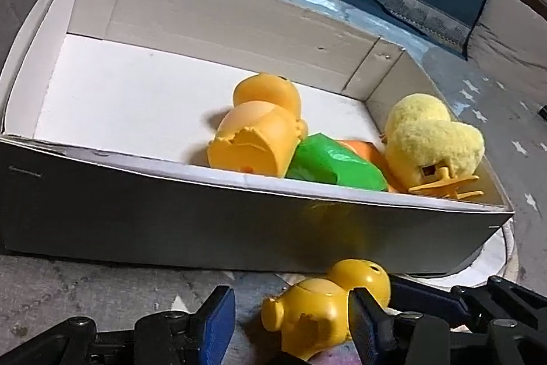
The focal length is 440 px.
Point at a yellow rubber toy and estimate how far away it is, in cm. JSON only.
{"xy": [307, 315], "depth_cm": 17.0}
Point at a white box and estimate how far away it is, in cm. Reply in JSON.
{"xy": [126, 62], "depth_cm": 28.0}
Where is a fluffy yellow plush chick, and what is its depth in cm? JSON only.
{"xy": [427, 148], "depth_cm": 25.9}
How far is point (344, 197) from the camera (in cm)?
18.1
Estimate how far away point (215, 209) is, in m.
0.168
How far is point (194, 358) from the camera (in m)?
0.098
